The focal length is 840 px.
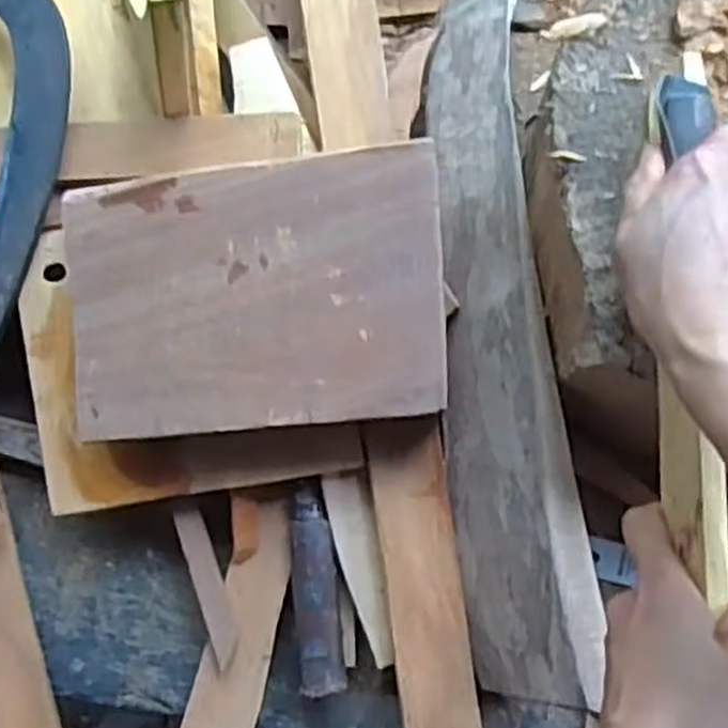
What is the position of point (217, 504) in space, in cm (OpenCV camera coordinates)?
(-10.4, 9.9, 58.4)

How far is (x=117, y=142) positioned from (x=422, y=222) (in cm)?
21.9

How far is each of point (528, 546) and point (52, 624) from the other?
1.175ft

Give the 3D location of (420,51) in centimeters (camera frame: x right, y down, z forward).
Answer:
(4.0, -22.6, 63.4)

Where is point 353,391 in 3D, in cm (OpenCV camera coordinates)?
(-0.7, 1.7, 50.2)

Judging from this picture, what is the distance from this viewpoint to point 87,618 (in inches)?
24.13

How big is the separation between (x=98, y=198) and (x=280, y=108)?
148mm

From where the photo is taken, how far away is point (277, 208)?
0.511 m

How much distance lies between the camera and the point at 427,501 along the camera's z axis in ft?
1.818

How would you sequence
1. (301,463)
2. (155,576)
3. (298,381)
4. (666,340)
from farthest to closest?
(155,576), (301,463), (298,381), (666,340)

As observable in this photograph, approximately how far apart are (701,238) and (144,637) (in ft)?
1.543

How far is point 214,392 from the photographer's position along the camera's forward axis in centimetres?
50.3

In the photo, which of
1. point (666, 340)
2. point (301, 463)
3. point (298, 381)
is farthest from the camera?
point (301, 463)

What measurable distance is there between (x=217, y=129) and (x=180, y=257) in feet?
0.348

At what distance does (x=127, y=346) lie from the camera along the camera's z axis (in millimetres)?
511

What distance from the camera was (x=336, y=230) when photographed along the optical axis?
0.509m

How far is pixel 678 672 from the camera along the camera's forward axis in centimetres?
34.7

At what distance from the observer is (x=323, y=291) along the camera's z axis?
50.6cm

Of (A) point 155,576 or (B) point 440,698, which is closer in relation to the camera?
(B) point 440,698

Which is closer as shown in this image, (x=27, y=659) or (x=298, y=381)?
(x=298, y=381)

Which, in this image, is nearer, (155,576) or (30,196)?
(30,196)

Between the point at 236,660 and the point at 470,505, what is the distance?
194mm

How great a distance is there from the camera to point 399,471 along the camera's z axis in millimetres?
554
